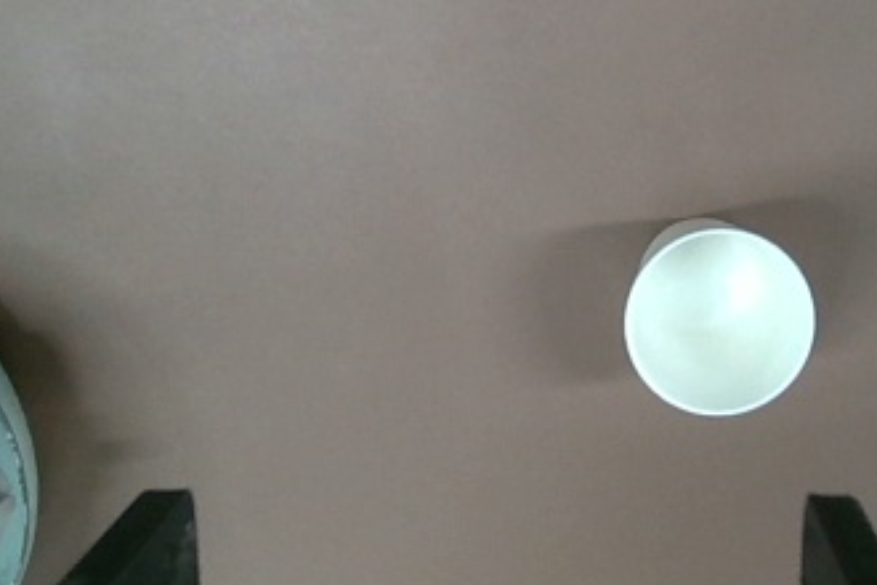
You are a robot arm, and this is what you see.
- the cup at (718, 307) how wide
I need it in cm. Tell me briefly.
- Best guess: 7.6 cm.
